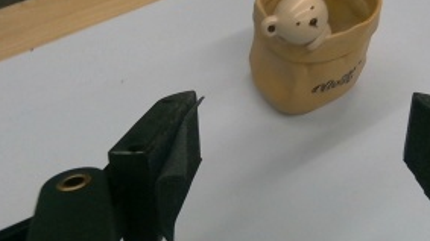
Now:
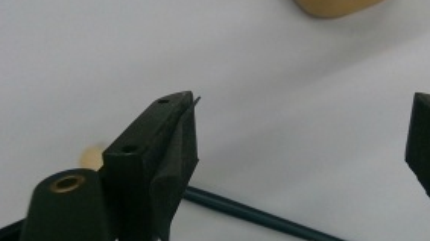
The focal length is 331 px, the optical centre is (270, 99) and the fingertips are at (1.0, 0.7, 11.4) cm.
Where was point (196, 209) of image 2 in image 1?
out of view
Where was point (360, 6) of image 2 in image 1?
[324, 102]
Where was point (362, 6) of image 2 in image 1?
[325, 101]
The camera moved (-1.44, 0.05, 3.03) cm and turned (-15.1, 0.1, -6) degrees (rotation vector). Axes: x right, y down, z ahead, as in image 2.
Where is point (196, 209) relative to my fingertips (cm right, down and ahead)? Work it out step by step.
In image 1: out of view, so can't triangulate
Depth by eye ≈ 17.5 cm
Right of the camera = (x - centre x) × depth / focal length = (196 - 270) × 17.5 / 331 = -3.9 cm
Down from the camera = (y - centre y) × depth / focal length = (209 - 99) × 17.5 / 331 = 5.8 cm
Offset = (right, down, depth) - fingertips = (-3.9, 5.8, 17.5) - (1.0, 0.7, 11.4) = (-4.9, 5.1, 6.1) cm
Between the fingers? no
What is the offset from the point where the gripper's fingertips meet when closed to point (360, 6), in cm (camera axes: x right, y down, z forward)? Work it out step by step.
In image 1: (324, 102)
Lens distortion: small
With the camera's turn undone = (324, 102) rotated by (15.1, -0.1, 6) degrees = (329, 19)
Disparity in x = 329 - 360 = -31 px
Pixels from centre = 329 - 270 = 59 px
Depth = (focal length × move right - pixels from centre × move ahead) / disparity = (331 × (-1.44) - 59 × 3.03) / (-31) = (-476.64 - 178.77) / (-31) = -655.41 / (-31) = 21.1 cm
Right of the camera = (x - centre x) × depth / focal length = (360 - 270) × 21.1 / 331 = 5.7 cm
Down from the camera = (y - centre y) × depth / focal length = (6 - 99) × 21.1 / 331 = -5.9 cm
Offset = (right, down, depth) - fingertips = (5.7, -5.9, 21.1) - (1.0, 0.7, 11.4) = (4.7, -6.6, 9.7) cm
Between the fingers? no
